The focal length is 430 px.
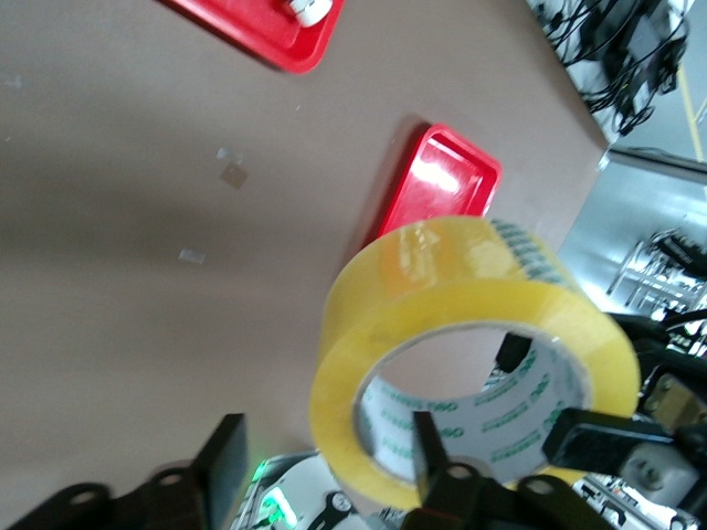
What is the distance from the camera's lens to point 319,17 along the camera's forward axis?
473mm

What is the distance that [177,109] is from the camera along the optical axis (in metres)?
0.453

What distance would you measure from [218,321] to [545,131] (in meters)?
0.814

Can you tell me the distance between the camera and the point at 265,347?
0.685 metres

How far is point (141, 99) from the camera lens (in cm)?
42.7

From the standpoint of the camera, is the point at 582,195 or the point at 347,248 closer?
the point at 347,248

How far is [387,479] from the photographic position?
216mm

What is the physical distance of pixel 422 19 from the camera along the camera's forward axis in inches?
24.03

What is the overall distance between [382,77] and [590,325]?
53.2cm

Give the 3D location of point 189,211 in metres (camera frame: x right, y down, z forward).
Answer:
(-0.200, -0.070, 0.510)

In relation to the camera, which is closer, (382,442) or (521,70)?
(382,442)

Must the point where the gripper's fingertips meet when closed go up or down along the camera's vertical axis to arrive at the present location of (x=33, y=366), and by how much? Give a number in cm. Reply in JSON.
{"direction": "down", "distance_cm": 4.4}

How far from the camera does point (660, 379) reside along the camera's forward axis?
0.269 metres

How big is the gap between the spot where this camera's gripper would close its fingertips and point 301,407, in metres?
0.686

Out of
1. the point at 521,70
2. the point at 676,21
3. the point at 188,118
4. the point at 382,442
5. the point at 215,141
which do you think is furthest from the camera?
the point at 676,21

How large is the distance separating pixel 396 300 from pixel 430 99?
0.600 meters

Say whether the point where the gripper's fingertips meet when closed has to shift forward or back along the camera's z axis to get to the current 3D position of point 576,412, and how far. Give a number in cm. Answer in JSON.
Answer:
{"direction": "forward", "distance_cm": 2.9}

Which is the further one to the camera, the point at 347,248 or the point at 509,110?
the point at 509,110

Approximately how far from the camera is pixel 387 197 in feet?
2.362

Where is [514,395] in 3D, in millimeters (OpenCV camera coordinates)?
(92, 74, 250)

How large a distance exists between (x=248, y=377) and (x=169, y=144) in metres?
0.383

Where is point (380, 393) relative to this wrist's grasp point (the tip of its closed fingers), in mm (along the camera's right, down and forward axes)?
(24, 8, 77)

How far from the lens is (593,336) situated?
0.175m

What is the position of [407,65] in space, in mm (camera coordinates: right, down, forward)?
(74, -302, 629)

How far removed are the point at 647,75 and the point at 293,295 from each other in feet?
3.530

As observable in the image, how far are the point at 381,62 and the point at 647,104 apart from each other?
0.956 meters

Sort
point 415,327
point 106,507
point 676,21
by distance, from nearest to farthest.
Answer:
point 106,507 < point 415,327 < point 676,21
